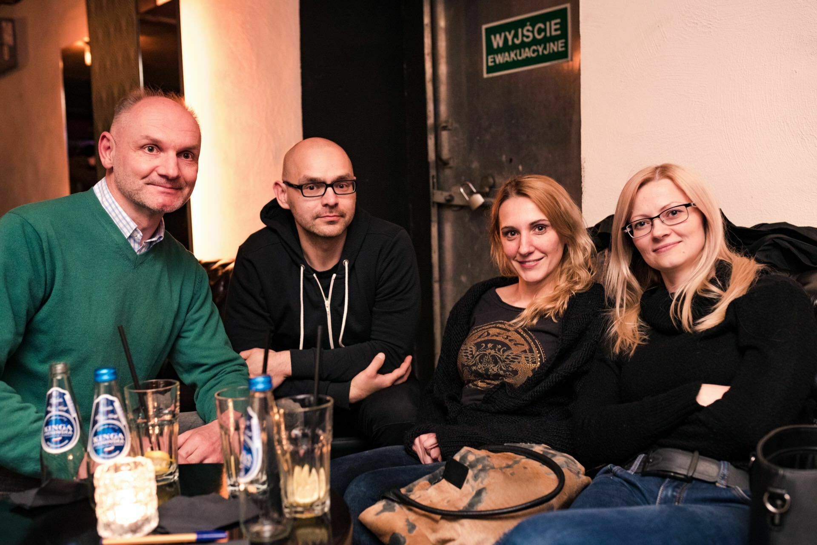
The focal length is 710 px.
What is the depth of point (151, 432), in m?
1.327
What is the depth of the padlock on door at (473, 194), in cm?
368.4
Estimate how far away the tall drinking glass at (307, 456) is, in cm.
114.3
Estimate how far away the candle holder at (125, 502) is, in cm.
112.7
